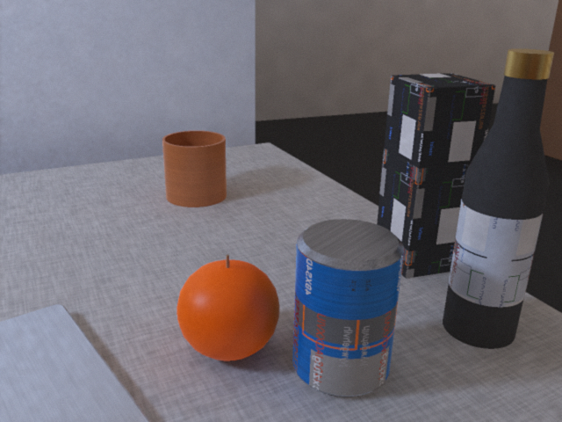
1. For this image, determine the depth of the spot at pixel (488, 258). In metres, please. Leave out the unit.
0.419
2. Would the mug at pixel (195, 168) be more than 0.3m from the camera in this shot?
Yep.
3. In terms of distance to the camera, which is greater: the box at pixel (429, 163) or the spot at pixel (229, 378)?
box at pixel (429, 163)
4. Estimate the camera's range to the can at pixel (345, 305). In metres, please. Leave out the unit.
0.358
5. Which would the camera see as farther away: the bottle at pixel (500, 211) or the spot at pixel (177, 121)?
spot at pixel (177, 121)
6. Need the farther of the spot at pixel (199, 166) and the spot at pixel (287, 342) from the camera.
spot at pixel (199, 166)
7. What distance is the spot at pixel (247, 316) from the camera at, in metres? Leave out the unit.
0.392
